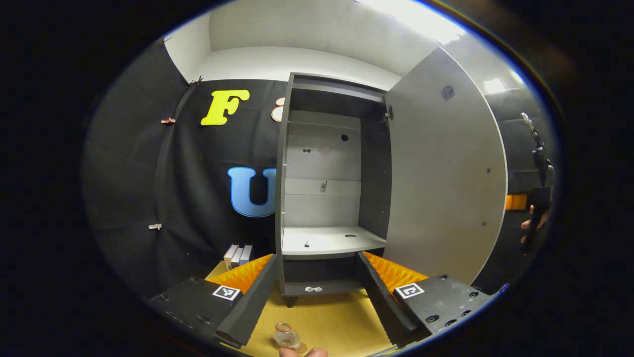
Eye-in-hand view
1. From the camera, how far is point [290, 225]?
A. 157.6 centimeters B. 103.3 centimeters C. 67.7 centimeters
C.
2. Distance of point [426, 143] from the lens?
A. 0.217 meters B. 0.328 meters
B.
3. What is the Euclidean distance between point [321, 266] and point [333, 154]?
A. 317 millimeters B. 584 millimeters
B.
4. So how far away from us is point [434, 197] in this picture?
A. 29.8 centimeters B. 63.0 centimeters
A.
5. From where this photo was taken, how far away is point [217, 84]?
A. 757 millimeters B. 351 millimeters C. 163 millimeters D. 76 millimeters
A.
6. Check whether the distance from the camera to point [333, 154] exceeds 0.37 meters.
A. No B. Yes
B.
